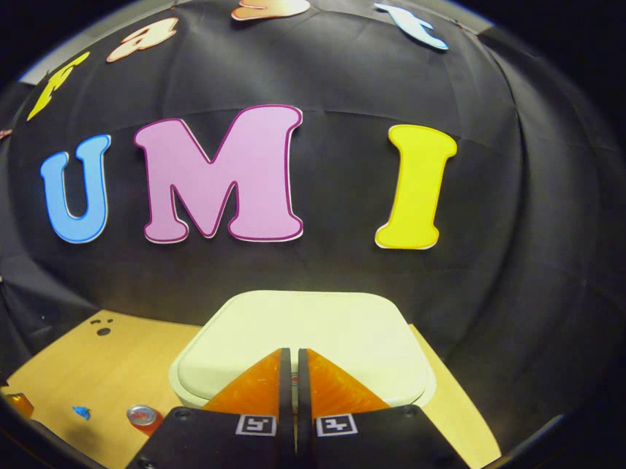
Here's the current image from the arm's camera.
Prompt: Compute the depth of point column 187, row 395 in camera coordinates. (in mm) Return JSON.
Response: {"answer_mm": 106}

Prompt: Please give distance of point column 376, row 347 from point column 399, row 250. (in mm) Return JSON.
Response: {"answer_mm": 363}

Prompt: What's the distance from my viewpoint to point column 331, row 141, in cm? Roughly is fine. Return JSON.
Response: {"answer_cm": 42}

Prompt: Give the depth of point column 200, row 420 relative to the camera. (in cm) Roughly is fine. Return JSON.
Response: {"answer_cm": 5}

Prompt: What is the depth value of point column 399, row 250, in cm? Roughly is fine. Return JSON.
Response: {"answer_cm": 51}

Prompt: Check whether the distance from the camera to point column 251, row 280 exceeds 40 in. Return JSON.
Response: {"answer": false}

